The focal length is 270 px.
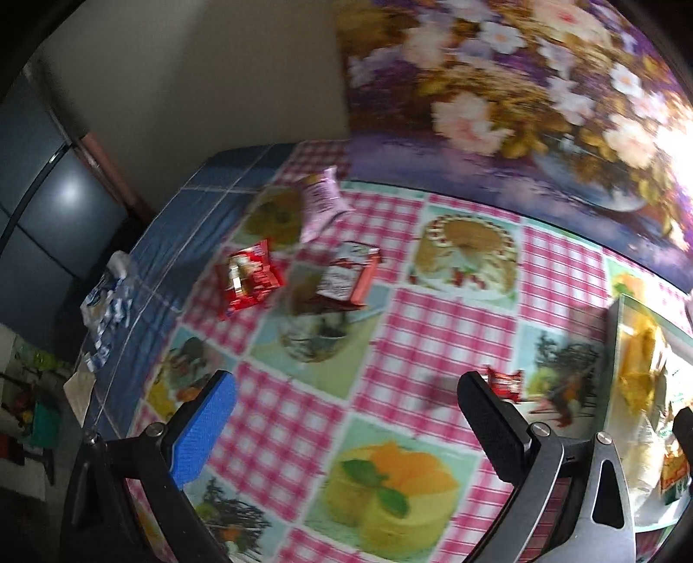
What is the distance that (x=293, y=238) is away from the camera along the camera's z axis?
319 millimetres

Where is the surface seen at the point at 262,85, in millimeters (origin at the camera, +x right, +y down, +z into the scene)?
(-155, -397, 363)

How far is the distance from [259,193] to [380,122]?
22.2cm

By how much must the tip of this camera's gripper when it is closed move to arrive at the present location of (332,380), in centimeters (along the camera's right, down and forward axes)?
(-1.1, 3.9, 9.6)

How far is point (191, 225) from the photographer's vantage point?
404 millimetres

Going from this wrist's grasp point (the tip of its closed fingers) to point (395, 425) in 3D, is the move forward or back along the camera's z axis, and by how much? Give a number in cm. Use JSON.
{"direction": "forward", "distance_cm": 6.6}

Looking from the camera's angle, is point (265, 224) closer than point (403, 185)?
No

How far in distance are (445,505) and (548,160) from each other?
347 millimetres

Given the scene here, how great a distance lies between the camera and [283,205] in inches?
14.17

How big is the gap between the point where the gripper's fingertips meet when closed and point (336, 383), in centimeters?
10.3

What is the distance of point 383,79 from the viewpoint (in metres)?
0.223

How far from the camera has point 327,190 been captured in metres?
0.295

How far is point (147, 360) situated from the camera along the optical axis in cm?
28.6

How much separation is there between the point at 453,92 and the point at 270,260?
0.272 m

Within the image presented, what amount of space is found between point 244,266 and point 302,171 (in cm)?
22.3

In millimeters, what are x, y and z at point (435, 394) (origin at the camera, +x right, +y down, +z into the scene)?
(75, 81, 200)

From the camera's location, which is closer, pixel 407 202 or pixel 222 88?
pixel 407 202

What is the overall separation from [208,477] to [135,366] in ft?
0.669

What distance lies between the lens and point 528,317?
20.8 centimetres

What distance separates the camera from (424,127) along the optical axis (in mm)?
248

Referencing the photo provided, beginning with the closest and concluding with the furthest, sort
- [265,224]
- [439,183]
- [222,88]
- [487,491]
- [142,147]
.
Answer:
[487,491] → [439,183] → [265,224] → [222,88] → [142,147]

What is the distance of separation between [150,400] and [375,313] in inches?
11.90

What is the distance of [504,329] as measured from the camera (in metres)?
0.210

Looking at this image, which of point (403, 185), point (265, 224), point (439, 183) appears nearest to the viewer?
point (439, 183)

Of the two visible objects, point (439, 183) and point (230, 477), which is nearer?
point (230, 477)

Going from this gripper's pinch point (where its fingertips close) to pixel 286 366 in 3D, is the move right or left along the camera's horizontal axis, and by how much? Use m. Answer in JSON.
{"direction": "left", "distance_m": 0.056}

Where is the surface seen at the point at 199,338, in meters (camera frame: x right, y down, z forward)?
(-0.174, 0.049, 0.282)
